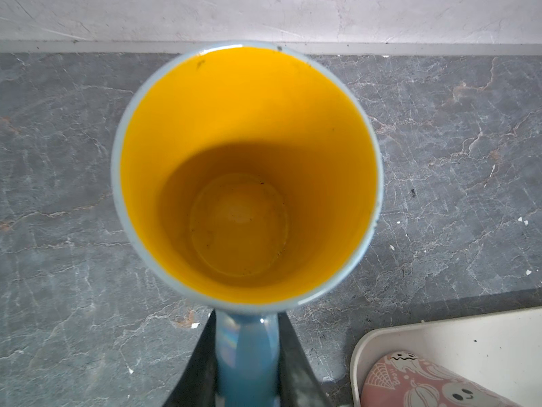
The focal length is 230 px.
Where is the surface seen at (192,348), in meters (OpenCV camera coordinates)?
(-0.068, 0.116, 0.195)

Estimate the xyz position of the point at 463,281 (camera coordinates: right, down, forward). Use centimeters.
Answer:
(19.5, 7.4, 25.7)

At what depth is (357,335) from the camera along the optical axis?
225mm

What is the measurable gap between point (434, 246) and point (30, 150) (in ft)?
1.37

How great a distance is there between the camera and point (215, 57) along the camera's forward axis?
0.235 feet

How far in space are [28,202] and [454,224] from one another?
16.93 inches

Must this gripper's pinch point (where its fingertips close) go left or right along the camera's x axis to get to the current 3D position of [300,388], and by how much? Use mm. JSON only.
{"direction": "right", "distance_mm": 17}

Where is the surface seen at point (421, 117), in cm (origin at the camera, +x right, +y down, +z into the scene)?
(18.1, -9.8, 29.3)

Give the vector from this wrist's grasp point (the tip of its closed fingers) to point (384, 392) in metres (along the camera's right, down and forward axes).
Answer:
(0.097, 0.091, 0.098)

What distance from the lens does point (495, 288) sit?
0.859 ft

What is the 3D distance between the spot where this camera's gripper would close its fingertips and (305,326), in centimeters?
14.0

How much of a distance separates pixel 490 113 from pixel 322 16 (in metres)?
0.24

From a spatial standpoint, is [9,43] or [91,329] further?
[9,43]

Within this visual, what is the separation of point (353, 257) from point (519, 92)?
0.44 metres

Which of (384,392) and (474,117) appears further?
(474,117)

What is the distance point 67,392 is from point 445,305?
343 millimetres

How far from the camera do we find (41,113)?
0.21m

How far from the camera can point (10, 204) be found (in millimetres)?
187

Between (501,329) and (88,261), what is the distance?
394mm

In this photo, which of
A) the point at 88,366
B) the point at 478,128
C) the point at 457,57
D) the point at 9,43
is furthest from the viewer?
the point at 457,57

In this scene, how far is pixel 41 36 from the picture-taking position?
0.763ft

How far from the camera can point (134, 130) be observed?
6.3 cm

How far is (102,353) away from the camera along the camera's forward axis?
7.12 inches

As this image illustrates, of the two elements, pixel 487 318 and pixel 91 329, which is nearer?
pixel 91 329

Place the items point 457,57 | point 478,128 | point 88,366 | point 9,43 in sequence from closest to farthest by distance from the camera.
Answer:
1. point 88,366
2. point 9,43
3. point 478,128
4. point 457,57

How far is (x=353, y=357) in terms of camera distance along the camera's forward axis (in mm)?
210

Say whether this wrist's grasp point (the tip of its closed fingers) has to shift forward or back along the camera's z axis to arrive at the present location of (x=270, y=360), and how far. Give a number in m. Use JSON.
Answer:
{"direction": "back", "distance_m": 0.033}
